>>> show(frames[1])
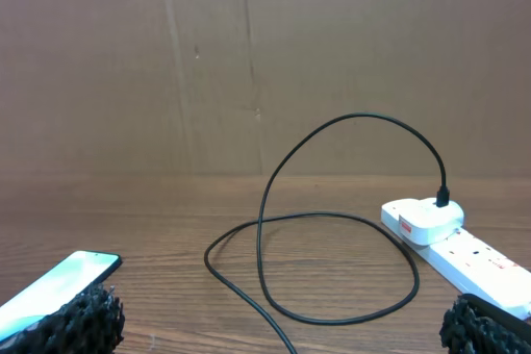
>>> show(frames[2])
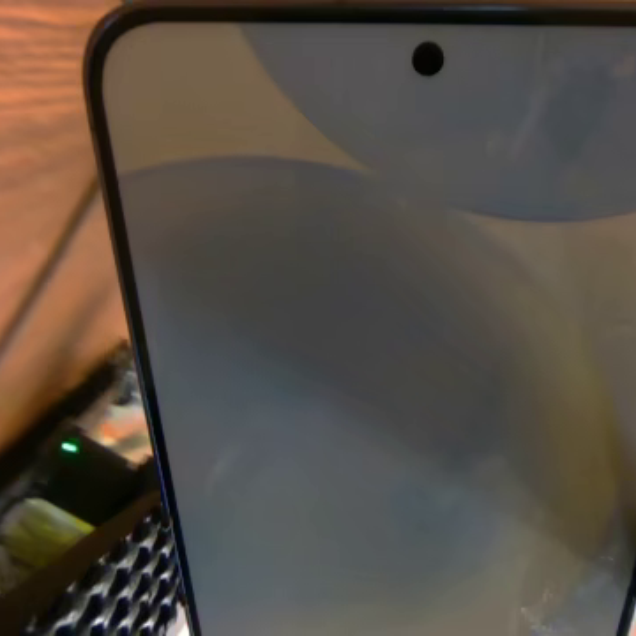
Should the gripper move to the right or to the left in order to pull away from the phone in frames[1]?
right
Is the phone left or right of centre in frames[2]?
right
